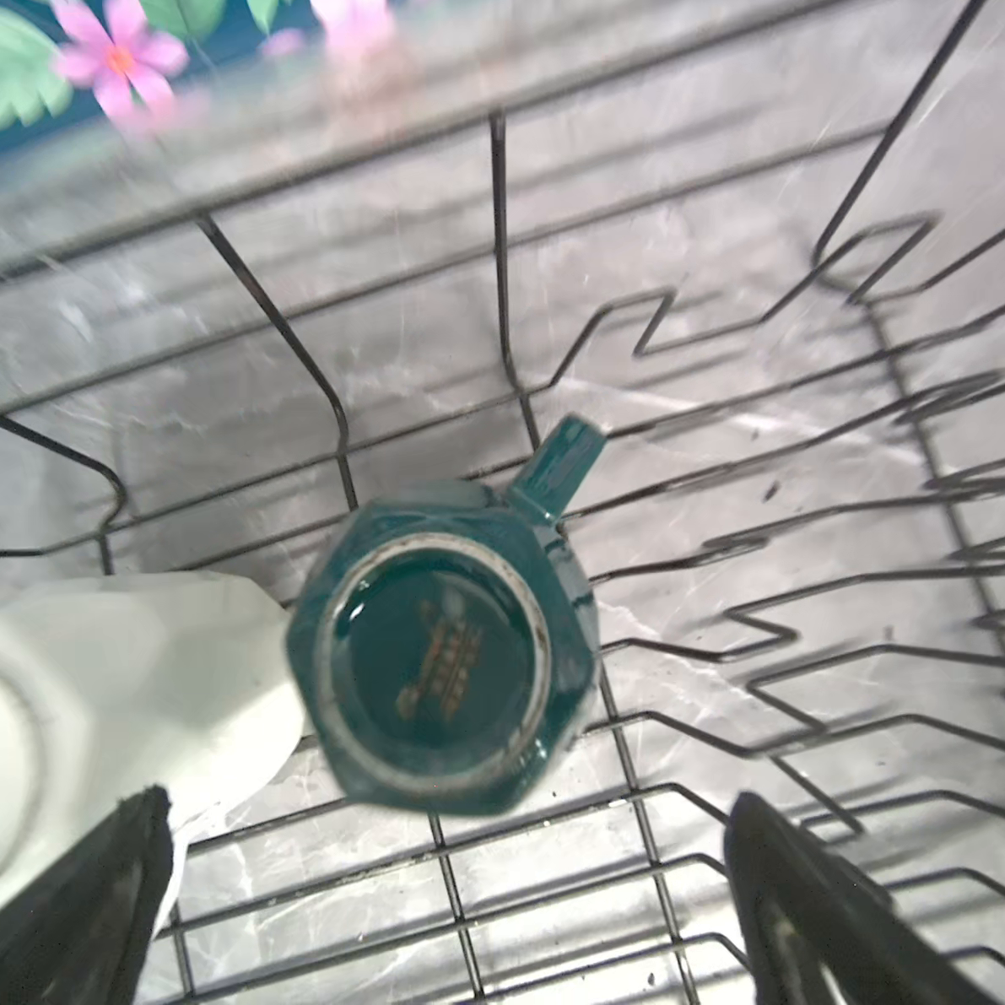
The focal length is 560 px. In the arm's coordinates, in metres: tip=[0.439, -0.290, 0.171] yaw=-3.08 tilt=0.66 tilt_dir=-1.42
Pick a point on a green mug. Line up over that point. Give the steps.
Green mug: pixel (441, 658)
Spot straight below the gripper: (447, 807)
Offset right in the image ≈ -0.001 m
Offset up in the image ≈ 0.026 m
Image right, in the arm's axes = (cos(yaw), sin(yaw)) = (cos(-3.08), sin(-3.08)) = (-0.998, -0.062)
Image up, in the arm's axes = (-sin(yaw), cos(yaw)) = (0.062, -0.998)
Move = offset right × image right + offset up × image up = -0.001 × (-0.998, -0.062) + 0.026 × (0.062, -0.998) = (0.003, -0.026) m
Goal = tip + move = (0.439, -0.290) + (0.003, -0.026) = (0.442, -0.316) m
Distance to move = √(0.003² + (-0.026)²) = 0.026 m
Already lined up (within 0.02 m)? 0.026 ≥ 0.02, so no
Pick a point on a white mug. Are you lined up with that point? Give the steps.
White mug: pixel (20, 728)
Spot straight below the gripper: (447, 807)
Offset right in the image ≈ -0.088 m
Offset up in the image ≈ 0.012 m
Image right, in the arm's axes = (cos(yaw), sin(yaw)) = (cos(-3.08), sin(-3.08)) = (-0.998, -0.062)
Image up, in the arm's axes = (-sin(yaw), cos(yaw)) = (0.062, -0.998)
Move = offset right × image right + offset up × image up = -0.088 × (-0.998, -0.062) + 0.012 × (0.062, -0.998) = (0.089, -0.007) m
Goal = tip + move = (0.439, -0.290) + (0.089, -0.007) = (0.528, -0.297) m
Distance to move = √(0.089² + (-0.007)²) = 0.089 m
Lined up (within 0.02 m)? 0.089 ≥ 0.02, so no
